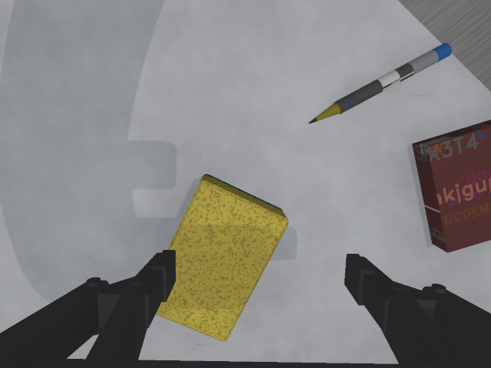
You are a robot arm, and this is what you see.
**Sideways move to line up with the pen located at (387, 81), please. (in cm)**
9.1 cm to the right

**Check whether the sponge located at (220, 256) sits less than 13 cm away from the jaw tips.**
Yep

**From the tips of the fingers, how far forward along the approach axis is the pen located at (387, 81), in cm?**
8.6 cm

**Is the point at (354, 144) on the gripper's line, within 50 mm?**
Nope

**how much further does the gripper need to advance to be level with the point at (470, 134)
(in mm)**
78 mm

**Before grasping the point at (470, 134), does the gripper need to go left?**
Nope

